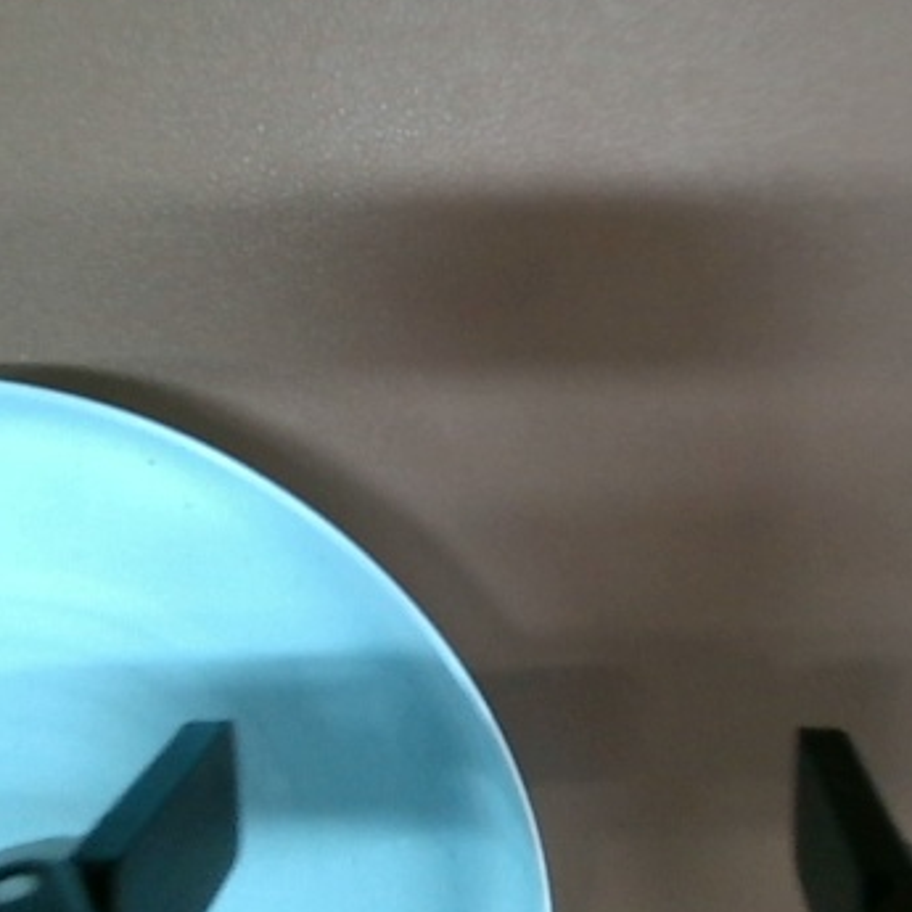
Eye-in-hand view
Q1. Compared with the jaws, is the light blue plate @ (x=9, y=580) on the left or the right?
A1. Left

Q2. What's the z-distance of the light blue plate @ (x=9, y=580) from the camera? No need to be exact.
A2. Approximately 17 cm

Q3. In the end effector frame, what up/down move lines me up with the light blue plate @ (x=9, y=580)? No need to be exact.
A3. 3 cm up

